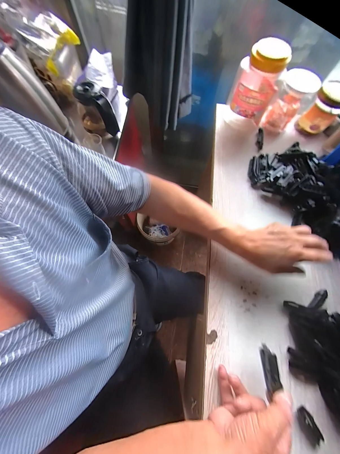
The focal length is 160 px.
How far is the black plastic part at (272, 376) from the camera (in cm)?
25.8
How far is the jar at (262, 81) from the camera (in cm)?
40.2
